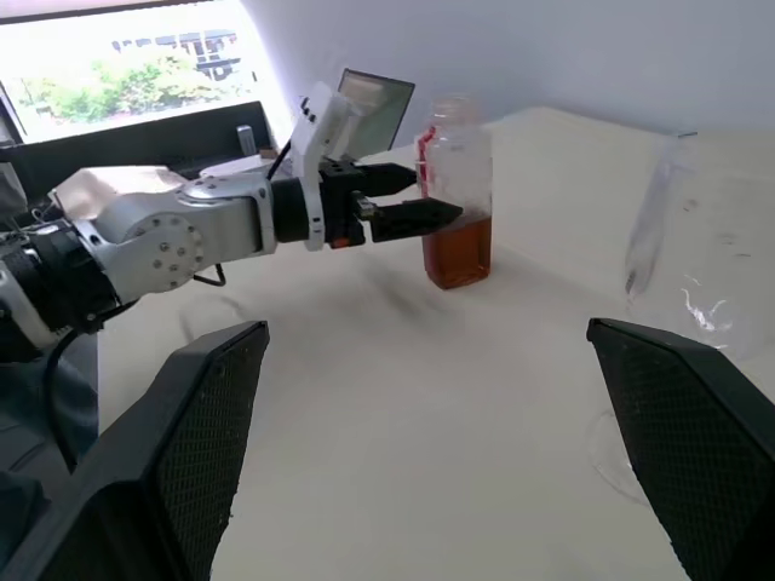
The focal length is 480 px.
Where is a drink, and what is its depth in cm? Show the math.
Pixel: (455, 253)
Opposite edges: (425, 267), (490, 246)
Size in the image = √((490 − 425)² + (267 − 246)²) = 68 px
True size ≈ 5.7 cm
Distance from the camera = focal length × true size / size in the image = 480 × 5.7 / 68 = 40.2 cm
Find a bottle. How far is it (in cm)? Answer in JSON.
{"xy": [455, 148], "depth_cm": 34.5}
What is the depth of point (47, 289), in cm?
28.4
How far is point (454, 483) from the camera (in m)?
0.261
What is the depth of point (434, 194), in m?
0.362
